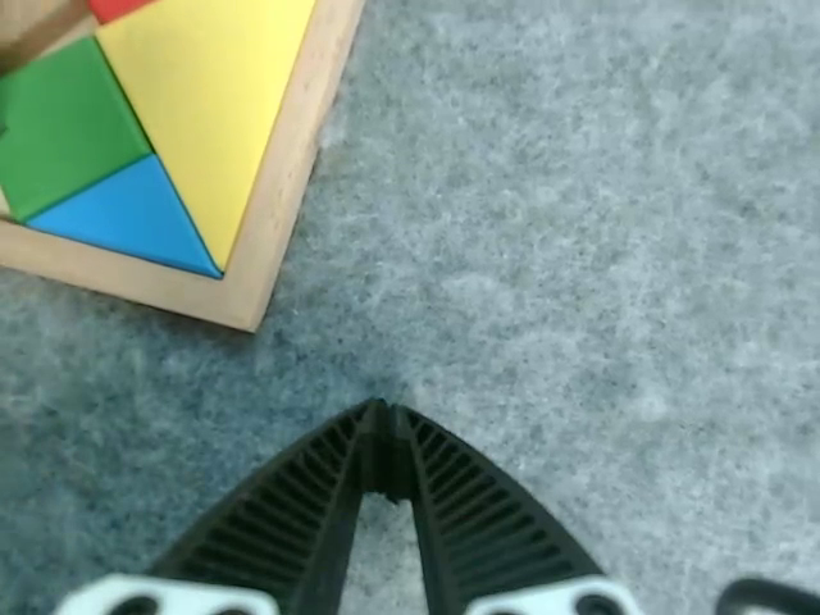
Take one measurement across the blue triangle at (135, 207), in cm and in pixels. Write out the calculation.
Actual span ≈ 2.3 cm
Opposite edges: (123, 252), (150, 156)
Span in the image = √((150 − 123)² + (252 − 156)²) = 100 px
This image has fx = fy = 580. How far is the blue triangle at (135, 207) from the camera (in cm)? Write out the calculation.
Depth = focal length × actual span ÷ span in the image = 580 × 2.3 ÷ 100 = 13.3 cm
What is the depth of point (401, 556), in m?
0.128
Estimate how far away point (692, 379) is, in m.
0.134
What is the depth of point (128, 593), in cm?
6.9
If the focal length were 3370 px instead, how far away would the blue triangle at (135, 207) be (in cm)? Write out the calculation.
Depth = focal length × actual span ÷ span in the image = 3370 × 2.3 ÷ 100 = 77.5 cm
